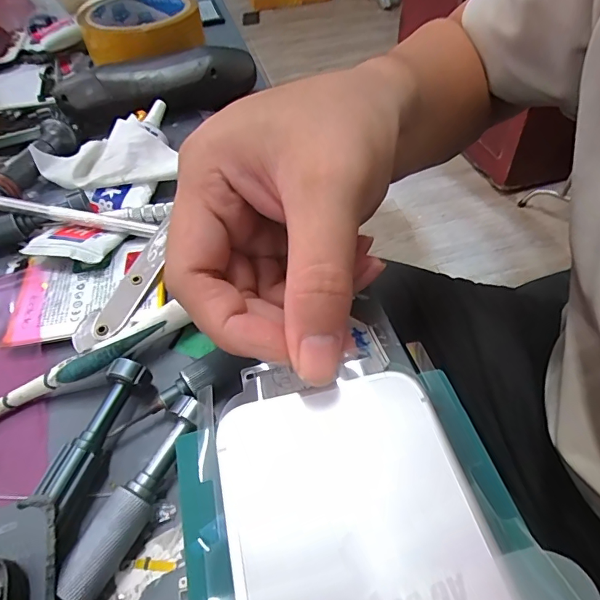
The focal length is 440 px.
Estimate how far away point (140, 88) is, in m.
0.31
